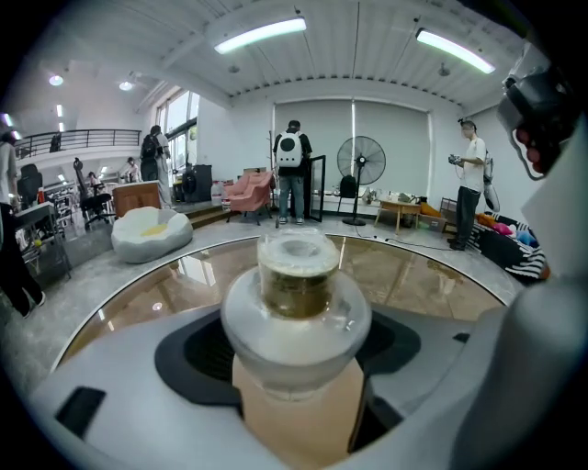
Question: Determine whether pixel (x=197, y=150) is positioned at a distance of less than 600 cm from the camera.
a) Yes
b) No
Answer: a

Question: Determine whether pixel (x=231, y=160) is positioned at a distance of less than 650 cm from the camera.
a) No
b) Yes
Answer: b

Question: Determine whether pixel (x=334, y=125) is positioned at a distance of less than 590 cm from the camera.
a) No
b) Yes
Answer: b

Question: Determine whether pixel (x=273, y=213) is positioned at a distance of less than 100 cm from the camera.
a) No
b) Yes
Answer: a

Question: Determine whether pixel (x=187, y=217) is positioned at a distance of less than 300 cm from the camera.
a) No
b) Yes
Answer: b

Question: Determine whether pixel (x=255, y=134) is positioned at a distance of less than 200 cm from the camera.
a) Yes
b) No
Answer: b

